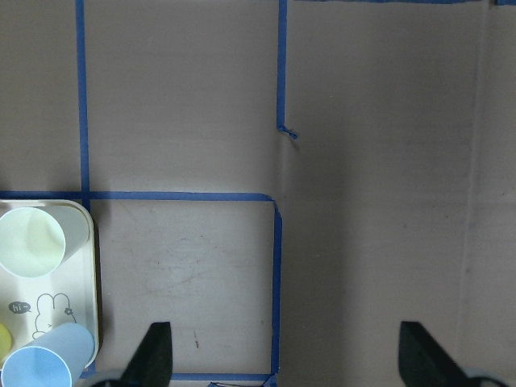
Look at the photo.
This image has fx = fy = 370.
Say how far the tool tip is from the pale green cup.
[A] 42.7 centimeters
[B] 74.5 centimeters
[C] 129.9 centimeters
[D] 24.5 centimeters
A
